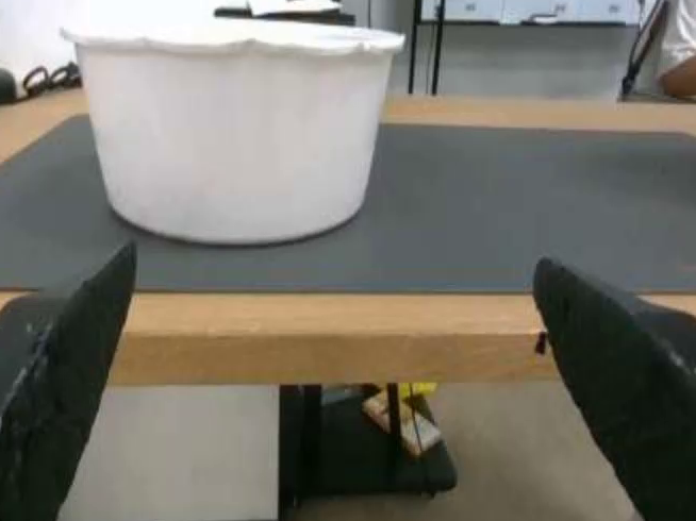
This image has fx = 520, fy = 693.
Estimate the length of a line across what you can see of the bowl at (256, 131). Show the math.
Actual size: about 19.0 cm
Edge pixels: (93, 131), (377, 131)
Size in the image = 377 - 93 = 284 px
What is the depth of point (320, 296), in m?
0.305
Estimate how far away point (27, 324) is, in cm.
9.3
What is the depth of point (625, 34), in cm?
299.3
